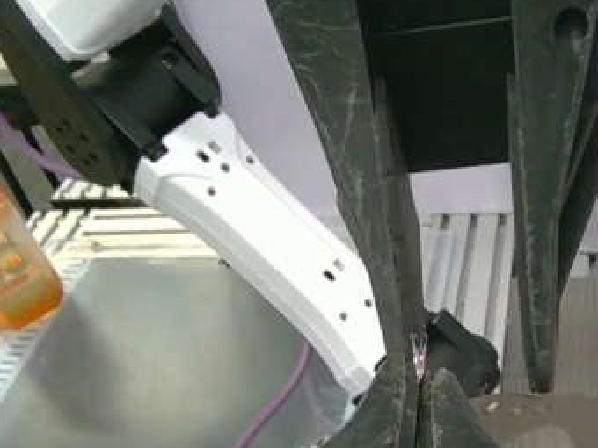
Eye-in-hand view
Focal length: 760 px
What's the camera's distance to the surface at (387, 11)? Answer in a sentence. It's about 180 mm away.
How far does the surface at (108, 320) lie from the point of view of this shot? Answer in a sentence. It's 806 mm away.
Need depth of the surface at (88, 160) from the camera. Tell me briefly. Around 485 mm.
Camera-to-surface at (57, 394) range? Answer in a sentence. It's about 741 mm away.
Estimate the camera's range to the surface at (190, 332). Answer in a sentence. The surface at (190, 332) sits about 760 mm away.
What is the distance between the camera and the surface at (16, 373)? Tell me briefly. 777 mm.
